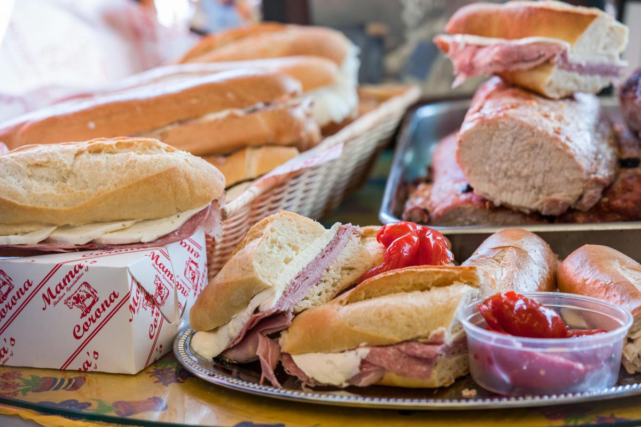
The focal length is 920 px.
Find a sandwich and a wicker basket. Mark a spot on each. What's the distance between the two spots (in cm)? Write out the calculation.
Sandwich: at (385, 331), depth ≈ 43.3 cm
Wicker basket: at (318, 177), depth ≈ 65.0 cm
Offset across the image ≈ 8.8 cm
Depth offset = 65.0 - 43.3 = 21.7 cm
Straight-line distance = √(offset across the image² + depth offset²) = √(8.8² + 21.7²) = 23.4 cm
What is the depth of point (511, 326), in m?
0.426
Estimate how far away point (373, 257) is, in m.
0.486
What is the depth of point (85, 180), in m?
0.502
